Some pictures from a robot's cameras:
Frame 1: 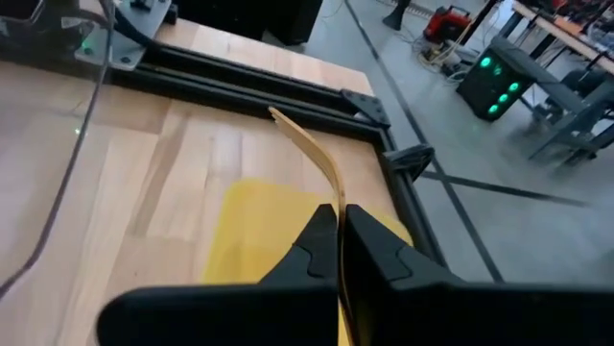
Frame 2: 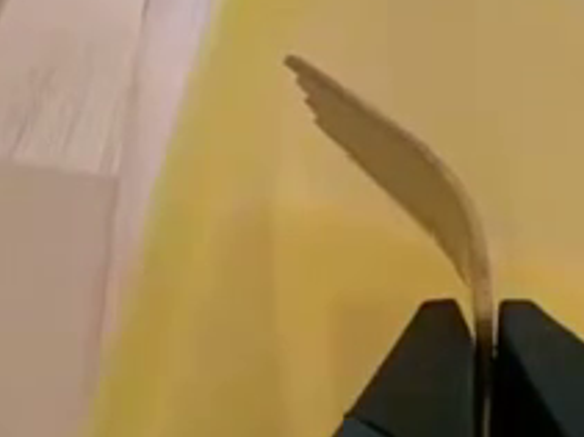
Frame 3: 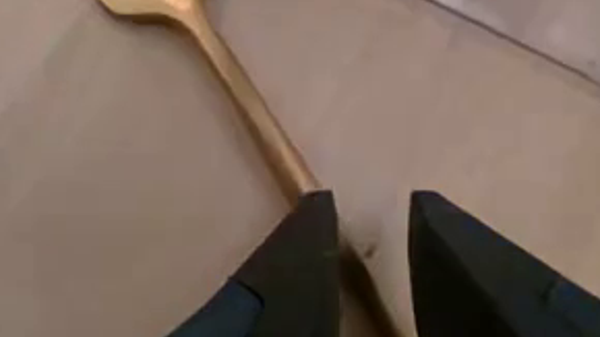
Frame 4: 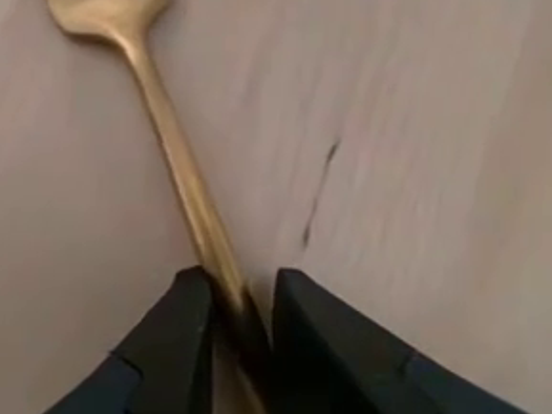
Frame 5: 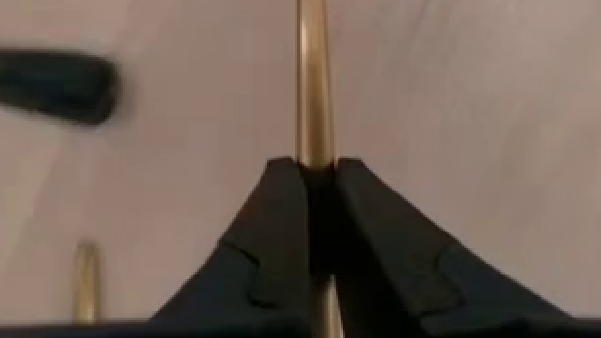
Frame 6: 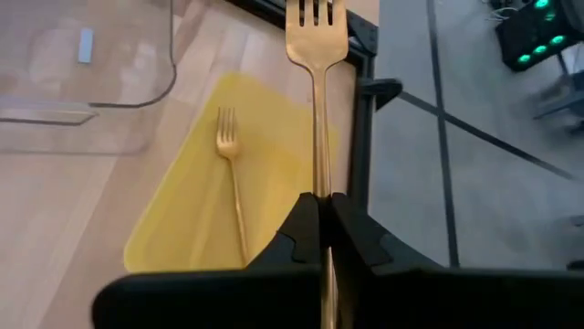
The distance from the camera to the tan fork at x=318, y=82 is 12 cm.
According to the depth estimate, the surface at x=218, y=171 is 30 cm from the camera.
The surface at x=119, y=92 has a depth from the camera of 28 cm.
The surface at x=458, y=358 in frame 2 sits 9 cm from the camera.
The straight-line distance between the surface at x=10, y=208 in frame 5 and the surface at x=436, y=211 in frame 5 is 10 cm.
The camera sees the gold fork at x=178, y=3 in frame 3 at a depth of 12 cm.
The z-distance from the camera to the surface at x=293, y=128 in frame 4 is 10 cm.
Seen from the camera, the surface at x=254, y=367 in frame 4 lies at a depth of 10 cm.
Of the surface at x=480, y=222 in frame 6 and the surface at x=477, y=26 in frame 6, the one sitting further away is the surface at x=477, y=26 in frame 6.
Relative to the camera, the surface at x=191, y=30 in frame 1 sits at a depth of 44 cm.
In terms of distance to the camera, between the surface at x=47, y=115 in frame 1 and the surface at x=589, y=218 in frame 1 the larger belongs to the surface at x=589, y=218 in frame 1.
